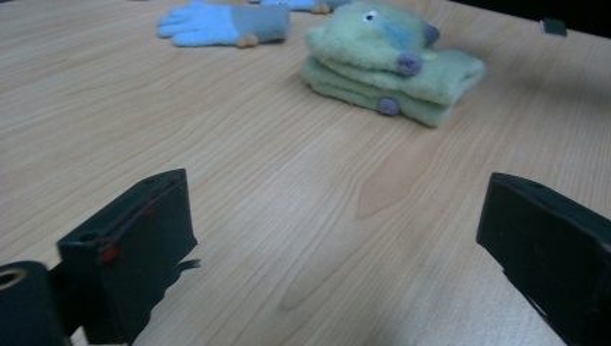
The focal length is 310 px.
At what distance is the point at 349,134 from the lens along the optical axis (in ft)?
0.68

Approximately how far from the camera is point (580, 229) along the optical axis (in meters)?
0.06

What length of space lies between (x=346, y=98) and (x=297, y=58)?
3.17 inches

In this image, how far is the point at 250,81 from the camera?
9.80 inches

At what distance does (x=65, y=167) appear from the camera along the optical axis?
17.7cm

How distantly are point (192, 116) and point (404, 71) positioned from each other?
14.4 cm

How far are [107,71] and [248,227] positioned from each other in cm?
20.1

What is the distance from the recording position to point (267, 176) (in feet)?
0.58

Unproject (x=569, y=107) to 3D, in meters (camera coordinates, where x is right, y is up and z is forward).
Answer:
(0.203, 0.051, 0.238)

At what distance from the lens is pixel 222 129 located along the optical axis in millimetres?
206

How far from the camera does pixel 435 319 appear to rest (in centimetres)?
12.5

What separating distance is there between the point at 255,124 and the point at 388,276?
128 millimetres

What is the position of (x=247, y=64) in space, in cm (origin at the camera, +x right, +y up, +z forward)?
(-5.0, 9.4, 26.9)

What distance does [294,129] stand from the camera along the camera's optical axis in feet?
0.68

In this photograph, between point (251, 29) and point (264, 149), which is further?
point (251, 29)

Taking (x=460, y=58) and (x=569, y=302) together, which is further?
(x=460, y=58)

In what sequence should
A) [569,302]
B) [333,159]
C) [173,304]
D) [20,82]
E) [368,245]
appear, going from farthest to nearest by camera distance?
[20,82]
[333,159]
[368,245]
[173,304]
[569,302]

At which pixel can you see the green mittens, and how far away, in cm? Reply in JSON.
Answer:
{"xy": [389, 61], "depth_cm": 20.1}
